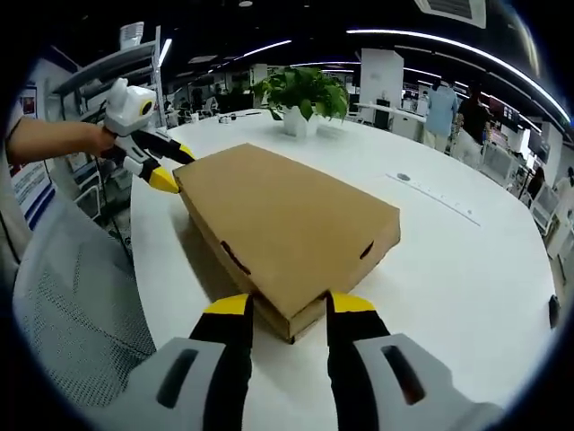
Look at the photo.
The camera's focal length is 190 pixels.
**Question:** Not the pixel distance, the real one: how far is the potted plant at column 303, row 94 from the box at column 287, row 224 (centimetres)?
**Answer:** 59.0

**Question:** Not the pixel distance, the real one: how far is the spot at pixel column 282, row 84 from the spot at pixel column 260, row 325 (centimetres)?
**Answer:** 72.5

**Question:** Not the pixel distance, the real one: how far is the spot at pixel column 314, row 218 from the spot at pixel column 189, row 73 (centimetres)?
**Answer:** 735.2

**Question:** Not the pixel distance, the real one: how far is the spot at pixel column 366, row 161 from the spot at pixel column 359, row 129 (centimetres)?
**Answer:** 45.9

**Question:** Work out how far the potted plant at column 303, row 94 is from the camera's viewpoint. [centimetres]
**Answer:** 56.4

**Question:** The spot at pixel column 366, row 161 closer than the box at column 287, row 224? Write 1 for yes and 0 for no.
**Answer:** 0

